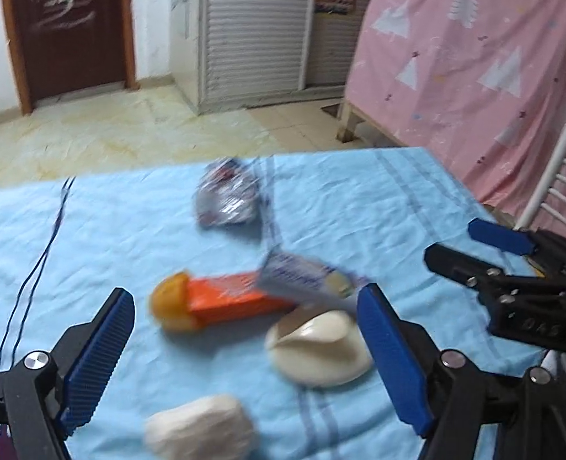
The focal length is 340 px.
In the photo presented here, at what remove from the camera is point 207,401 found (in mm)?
152

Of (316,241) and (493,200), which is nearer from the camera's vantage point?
(316,241)

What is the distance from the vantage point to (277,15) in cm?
176.7

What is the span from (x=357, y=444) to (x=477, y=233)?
0.18 metres

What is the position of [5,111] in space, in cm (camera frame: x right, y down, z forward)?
(-196.8, -82.4, 170.5)

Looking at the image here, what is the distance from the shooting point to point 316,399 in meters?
0.20

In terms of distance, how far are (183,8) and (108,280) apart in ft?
6.64

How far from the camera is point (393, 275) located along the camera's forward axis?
0.29 m

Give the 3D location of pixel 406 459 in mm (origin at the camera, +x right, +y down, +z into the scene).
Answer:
(84, 147, 171)

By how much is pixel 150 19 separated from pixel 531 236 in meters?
2.49

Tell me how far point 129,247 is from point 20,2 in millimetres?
2368

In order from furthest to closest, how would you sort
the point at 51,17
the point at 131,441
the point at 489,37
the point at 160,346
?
the point at 51,17
the point at 489,37
the point at 160,346
the point at 131,441

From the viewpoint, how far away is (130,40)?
191.7 cm

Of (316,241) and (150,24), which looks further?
(150,24)

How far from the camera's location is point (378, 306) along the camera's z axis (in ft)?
0.33

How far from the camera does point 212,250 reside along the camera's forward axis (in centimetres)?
27.7

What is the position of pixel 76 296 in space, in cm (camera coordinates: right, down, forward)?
(-15.5, 5.4, 22.1)

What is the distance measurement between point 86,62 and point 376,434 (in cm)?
257.7

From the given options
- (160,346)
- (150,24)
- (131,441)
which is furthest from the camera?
(150,24)

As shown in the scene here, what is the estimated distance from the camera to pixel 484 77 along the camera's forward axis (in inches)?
44.86

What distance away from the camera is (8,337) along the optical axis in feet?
0.59

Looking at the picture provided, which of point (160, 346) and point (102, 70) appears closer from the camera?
point (160, 346)

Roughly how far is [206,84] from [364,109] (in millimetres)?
946
